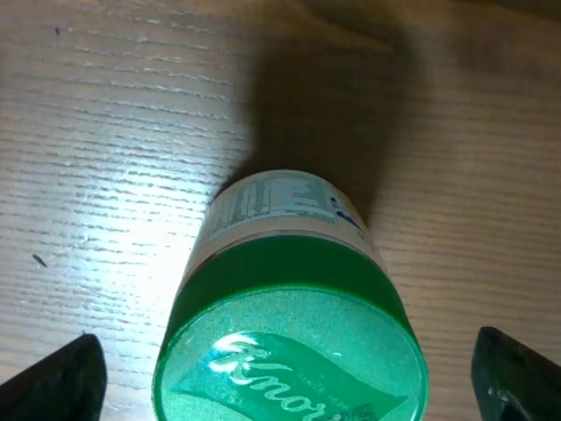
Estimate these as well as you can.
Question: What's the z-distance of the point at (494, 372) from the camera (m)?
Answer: 0.086 m

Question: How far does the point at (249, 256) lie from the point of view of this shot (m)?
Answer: 0.102 m

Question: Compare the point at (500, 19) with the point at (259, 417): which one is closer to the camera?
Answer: the point at (259, 417)

